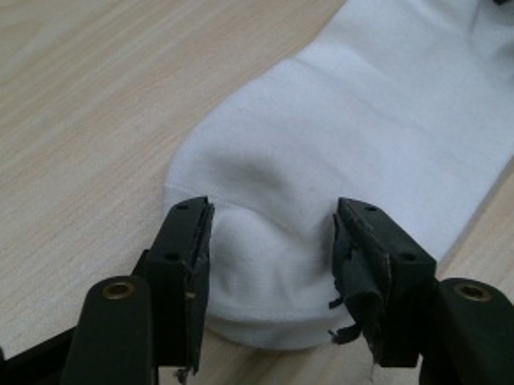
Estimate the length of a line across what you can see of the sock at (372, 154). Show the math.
Physical span ≈ 8.5 cm
Endpoints: (293, 56), (448, 248)
Span in pixels = sqrt((448 - 293)^2 + (248 - 56)^2) = 247 px
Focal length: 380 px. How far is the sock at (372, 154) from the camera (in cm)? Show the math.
Depth = focal length * physical span / span in pixels = 380 * 8.5 / 247 = 13.1 cm
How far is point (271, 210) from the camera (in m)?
0.104
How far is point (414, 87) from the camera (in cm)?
13.9
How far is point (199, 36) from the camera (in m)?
0.155
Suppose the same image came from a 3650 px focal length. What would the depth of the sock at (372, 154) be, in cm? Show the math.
Depth = focal length * physical span / span in pixels = 3650 * 8.5 / 247 = 125.6 cm
